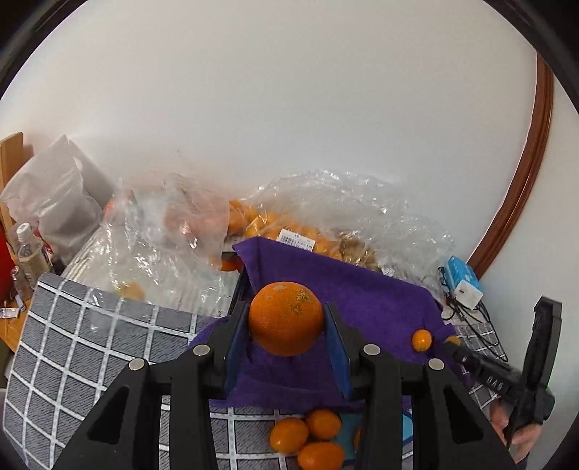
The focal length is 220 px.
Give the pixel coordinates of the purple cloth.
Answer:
(362, 300)

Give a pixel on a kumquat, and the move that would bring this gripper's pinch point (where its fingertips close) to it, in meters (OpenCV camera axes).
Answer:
(422, 340), offset (0.193, 0.091, 0.125)

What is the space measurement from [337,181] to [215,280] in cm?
22.9

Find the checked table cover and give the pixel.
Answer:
(91, 343)

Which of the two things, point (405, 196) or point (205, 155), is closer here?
point (205, 155)

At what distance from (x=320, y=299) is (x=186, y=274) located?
0.177 metres

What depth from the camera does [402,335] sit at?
28.2 cm

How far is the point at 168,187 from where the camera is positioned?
0.836 feet

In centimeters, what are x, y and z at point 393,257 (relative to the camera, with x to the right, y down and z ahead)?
(19.9, 1.1, 37.8)

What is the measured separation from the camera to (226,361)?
0.071 metres

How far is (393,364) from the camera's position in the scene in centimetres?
6.5

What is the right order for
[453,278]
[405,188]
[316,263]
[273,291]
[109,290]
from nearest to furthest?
1. [273,291]
2. [109,290]
3. [316,263]
4. [405,188]
5. [453,278]

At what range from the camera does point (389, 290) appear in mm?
338

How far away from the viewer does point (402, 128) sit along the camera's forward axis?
13.64 inches

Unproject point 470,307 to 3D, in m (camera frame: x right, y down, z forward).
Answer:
(0.467, 0.142, 0.408)

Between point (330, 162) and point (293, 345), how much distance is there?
0.363 metres

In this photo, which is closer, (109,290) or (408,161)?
(109,290)

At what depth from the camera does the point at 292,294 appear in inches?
4.15

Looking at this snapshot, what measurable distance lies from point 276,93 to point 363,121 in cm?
16.5

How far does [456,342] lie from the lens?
19.5cm
